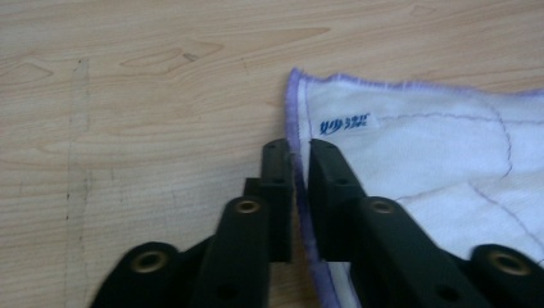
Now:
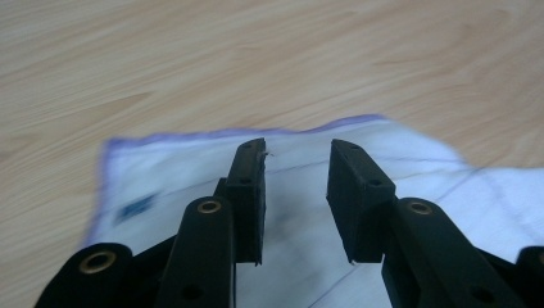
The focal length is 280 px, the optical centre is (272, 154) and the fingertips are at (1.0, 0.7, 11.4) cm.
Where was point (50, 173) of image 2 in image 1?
[236, 82]
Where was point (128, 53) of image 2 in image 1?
out of view
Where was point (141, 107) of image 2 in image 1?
[321, 41]
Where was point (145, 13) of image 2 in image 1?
out of view
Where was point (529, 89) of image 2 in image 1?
out of view
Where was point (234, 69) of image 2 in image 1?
[411, 24]
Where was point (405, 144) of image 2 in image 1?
out of view
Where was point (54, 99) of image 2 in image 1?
[235, 17]
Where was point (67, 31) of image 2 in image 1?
out of view
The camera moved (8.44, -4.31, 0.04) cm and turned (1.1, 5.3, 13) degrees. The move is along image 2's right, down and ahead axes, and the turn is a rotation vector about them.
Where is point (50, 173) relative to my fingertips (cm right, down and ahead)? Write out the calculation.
In image 1: (236, 82)
Lens distortion: small
Without the rotation = (236, 82) rotated by (-1.1, -5.3, -13) degrees = (195, 99)
Disparity in x = 195 − 50 = 145 px
Pixels from centre = 195 − 272 = -77 px
Depth = (focal length × move right − pixels from centre × move ahead) / disparity = (280 × 8.44 − (-77) × 0.04) / 145 = (2363.2 − (-3.08)) / 145 = 2366.28 / 145 = 16.3 cm
Right of the camera ≈ -13.1 cm
Down from the camera ≈ 1.2 cm
Offset = (right, down, depth) − fingertips = (-13.1, 1.2, 16.3) − (1.0, 0.7, 11.4) = (-14.1, 0.5, 4.9) cm
Is that point where the fingertips would close? no
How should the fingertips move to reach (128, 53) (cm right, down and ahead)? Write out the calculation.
In image 1: out of view, so can't triangulate
Depth by eye ≈ 21.0 cm
Right of the camera ≈ -10.9 cm
Down from the camera ≈ -7.7 cm
Offset = (right, down, depth) − fingertips = (-10.9, -7.7, 21.0) − (1.0, 0.7, 11.4) = (-11.9, -8.4, 9.6) cm
Is that point where the fingertips would close? no
